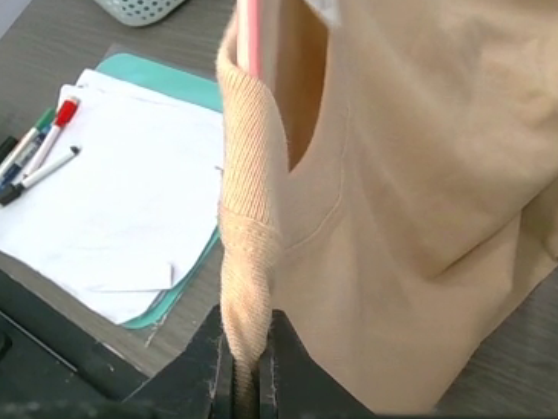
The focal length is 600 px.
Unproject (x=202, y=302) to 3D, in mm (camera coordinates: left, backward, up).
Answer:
(64, -501, -78)

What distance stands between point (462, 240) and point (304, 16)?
0.195m

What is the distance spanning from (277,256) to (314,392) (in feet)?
0.106

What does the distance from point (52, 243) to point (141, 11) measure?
0.946 ft

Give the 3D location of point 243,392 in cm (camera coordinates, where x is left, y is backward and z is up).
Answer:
(0.6, -9.4, -2.9)

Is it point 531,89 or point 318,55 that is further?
point 531,89

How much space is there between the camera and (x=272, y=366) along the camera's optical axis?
0.321 ft

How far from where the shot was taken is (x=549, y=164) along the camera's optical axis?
369 mm

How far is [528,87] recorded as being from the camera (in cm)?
36.5

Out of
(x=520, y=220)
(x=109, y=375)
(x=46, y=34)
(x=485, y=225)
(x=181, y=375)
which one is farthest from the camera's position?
(x=46, y=34)

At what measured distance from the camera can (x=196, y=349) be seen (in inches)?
4.20

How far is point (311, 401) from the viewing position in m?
0.084

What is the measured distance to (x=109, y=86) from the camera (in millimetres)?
688

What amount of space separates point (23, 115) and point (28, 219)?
17.3 centimetres

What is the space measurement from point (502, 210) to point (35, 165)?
0.508m

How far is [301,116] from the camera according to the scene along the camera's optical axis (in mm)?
186

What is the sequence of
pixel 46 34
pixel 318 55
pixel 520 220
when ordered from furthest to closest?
pixel 46 34 → pixel 520 220 → pixel 318 55

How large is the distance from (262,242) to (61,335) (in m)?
0.493

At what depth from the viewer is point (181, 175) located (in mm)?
575

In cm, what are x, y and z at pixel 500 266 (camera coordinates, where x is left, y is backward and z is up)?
(-13.7, -37.3, -3.6)

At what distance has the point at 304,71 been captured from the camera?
18.6cm

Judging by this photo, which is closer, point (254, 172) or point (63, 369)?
point (254, 172)

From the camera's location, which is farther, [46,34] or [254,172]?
[46,34]
